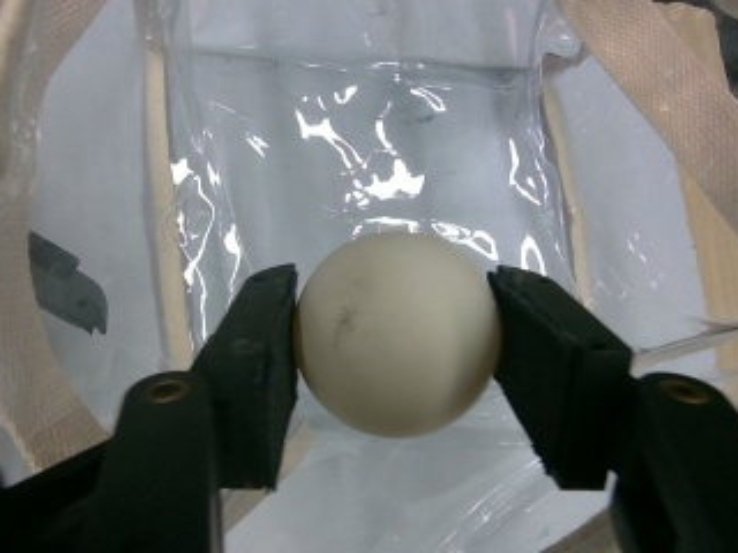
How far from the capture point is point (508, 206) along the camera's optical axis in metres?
0.309

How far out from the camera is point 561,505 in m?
0.285

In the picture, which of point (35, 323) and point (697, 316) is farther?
point (697, 316)

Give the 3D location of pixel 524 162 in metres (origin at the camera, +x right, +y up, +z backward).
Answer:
(0.097, 0.072, -0.317)

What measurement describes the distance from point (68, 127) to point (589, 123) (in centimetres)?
31.2

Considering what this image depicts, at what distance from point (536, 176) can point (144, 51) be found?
23.8 cm

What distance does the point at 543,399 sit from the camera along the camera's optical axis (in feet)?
0.252

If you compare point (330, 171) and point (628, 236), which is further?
point (628, 236)

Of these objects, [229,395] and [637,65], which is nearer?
[229,395]

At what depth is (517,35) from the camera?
32.6 centimetres

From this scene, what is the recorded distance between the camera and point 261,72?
11.01 inches

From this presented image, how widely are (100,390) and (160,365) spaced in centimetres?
2.9

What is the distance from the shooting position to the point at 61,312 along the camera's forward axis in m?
0.152

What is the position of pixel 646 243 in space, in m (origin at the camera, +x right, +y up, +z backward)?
(0.182, 0.022, -0.332)

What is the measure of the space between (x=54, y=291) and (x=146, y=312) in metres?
0.094

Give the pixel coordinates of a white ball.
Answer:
(397,335)

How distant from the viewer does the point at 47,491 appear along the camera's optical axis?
0.059 meters

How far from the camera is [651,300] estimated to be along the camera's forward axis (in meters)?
0.326
